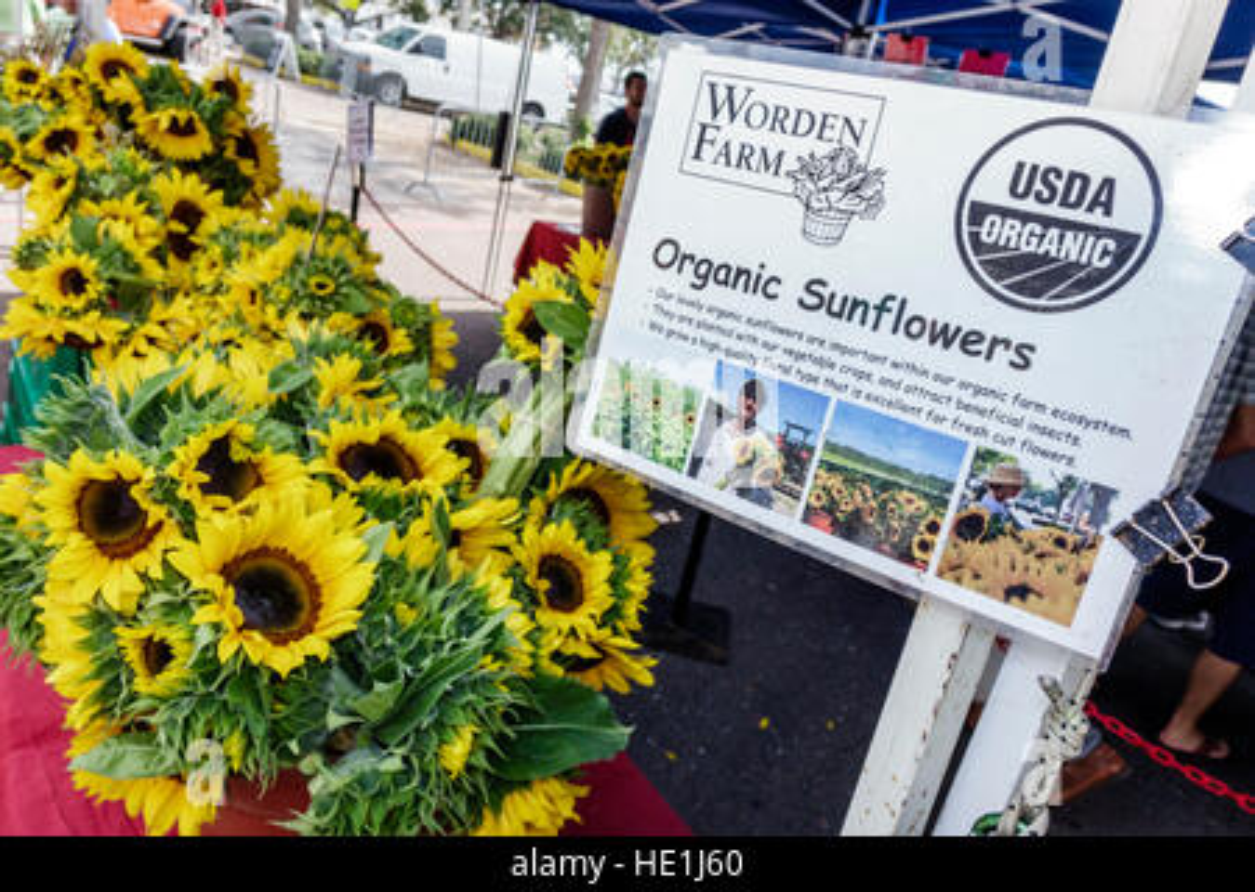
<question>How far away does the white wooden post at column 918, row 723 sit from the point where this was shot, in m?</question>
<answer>roughly 0.828 m</answer>
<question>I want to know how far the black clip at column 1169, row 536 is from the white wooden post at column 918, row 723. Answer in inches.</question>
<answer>roughly 8.7 in</answer>
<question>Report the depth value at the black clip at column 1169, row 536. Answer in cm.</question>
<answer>roughly 69.2 cm</answer>
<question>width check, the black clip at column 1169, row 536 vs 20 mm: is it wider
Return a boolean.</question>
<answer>true</answer>
